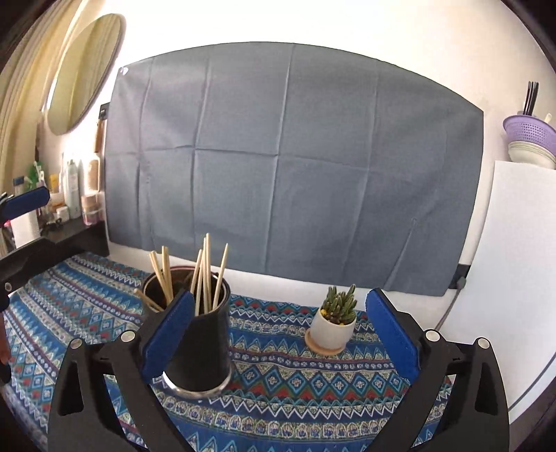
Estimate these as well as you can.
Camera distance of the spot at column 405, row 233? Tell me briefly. Depth: 48.3cm.
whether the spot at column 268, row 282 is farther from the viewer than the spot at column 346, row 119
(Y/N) Y
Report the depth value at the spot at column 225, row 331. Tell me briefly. Estimated at 22.4cm.
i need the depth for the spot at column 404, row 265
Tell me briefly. Approximately 51.0cm.
